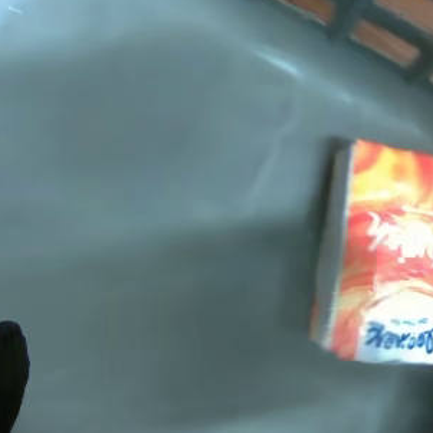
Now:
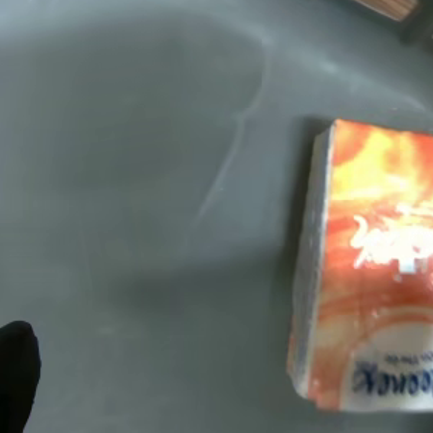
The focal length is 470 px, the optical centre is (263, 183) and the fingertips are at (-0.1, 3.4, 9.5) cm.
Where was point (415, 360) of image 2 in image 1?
[413, 323]
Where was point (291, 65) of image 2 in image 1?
[317, 96]
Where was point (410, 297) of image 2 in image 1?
[410, 274]
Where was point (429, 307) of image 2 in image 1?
[424, 283]
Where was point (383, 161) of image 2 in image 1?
[392, 172]
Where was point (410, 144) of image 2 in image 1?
[412, 160]
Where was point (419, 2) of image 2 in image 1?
[420, 53]
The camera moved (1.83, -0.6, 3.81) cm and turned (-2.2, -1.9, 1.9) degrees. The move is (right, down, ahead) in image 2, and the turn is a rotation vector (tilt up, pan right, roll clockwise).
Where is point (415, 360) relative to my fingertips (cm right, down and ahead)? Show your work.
Match in image 1: (413, 323)
Lens distortion: small
Without the rotation = (413, 323) rotated by (2.2, 1.9, -1.9) degrees = (433, 300)
Shift in y = 300 - 360 = -60 px
Pixels from centre = 300 - 183 = 117 px
Depth = (focal length * move down - pixels from centre * move ahead) / shift = (470 * (-0.6) - 117 * 3.81) / (-60) = (-282 - 445.77) / (-60) = -727.77 / (-60) = 12.1 cm
Right of the camera = (x - centre x) * depth / focal length = (415 - 263) * 12.1 / 470 = 3.9 cm
Down from the camera = (y - centre y) * depth / focal length = (360 - 183) * 12.1 / 470 = 4.6 cm
Offset = (right, down, depth) - fingertips = (3.9, 4.6, 12.1) - (-0.1, 3.4, 9.5) = (4.0, 1.2, 2.6) cm
Would closing now pinch that exact spot? no
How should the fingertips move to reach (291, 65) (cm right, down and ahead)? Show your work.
Match in image 1: (317, 96)
Lens distortion: small
Without the rotation = (317, 96) rotated by (2.2, 1.9, -1.9) degrees = (330, 75)
Shift in x = 330 - 291 = 39 px
Pixels from centre = 330 - 263 = 67 px
Depth = (focal length * move right - pixels from centre * move ahead) / shift = (470 * 1.83 - 67 * 3.81) / 39 = (860.1 - 255.27) / 39 = 604.83 / 39 = 15.5 cm
Right of the camera = (x - centre x) * depth / focal length = (291 - 263) * 15.5 / 470 = 0.9 cm
Down from the camera = (y - centre y) * depth / focal length = (65 - 183) * 15.5 / 470 = -3.9 cm
Offset = (right, down, depth) - fingertips = (0.9, -3.9, 15.5) - (-0.1, 3.4, 9.5) = (1.0, -7.3, 6.0) cm
Would closing now pinch that exact spot? no
